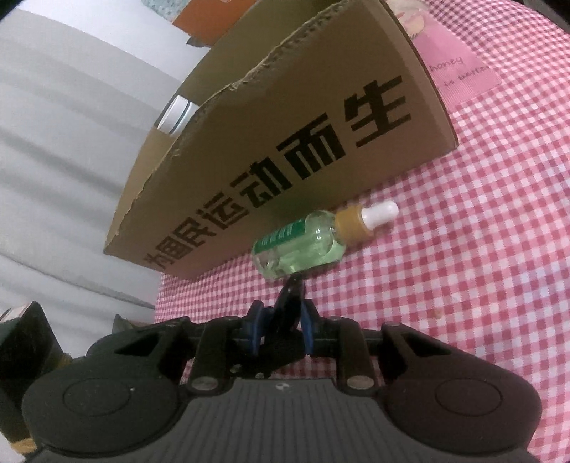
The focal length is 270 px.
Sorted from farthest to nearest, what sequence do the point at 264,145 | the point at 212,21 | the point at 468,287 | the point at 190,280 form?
the point at 212,21, the point at 190,280, the point at 264,145, the point at 468,287

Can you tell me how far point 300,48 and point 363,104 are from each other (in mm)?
40

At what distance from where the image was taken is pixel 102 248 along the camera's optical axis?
3.105ft

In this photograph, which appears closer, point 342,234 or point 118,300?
point 342,234

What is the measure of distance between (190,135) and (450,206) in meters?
0.14

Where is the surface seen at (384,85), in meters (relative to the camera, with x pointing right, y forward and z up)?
(0.043, 0.094, 0.068)

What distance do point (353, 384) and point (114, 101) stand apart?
5.136 feet

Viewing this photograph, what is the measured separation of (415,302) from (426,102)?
0.10 metres

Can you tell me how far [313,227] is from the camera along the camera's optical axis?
150mm

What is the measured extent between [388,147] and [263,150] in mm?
67

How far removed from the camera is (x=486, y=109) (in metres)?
0.11

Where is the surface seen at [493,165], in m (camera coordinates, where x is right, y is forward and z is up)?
(0.113, 0.106, 0.042)

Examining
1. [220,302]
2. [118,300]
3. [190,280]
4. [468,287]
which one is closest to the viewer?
[468,287]

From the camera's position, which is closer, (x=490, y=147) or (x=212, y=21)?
(x=490, y=147)

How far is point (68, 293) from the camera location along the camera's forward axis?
0.79m

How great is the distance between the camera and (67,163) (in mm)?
856

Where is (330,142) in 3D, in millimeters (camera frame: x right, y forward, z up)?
(23, 127, 51)

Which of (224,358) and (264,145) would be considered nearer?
(224,358)

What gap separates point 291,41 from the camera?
7.8 cm

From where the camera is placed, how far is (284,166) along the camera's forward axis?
142 millimetres

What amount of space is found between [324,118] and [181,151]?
0.07 metres

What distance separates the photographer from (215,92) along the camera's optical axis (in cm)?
29.3

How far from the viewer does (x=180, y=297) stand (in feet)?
1.03
